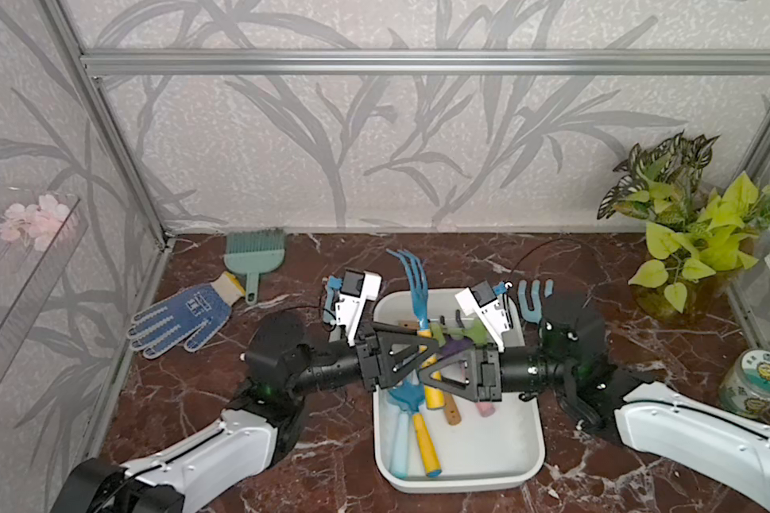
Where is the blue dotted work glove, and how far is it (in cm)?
(200, 310), 109.9 cm
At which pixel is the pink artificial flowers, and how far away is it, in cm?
(46, 223), 76.9 cm
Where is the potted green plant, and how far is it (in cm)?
(700, 234), 90.2 cm
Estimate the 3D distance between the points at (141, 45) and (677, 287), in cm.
93.6
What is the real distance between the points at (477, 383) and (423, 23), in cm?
58.9
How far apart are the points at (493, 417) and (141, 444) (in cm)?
56.6
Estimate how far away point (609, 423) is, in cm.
63.1
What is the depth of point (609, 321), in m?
1.088
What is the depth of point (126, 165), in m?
1.095
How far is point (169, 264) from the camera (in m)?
1.185
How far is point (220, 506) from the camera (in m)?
0.873
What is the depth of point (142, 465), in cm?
49.6
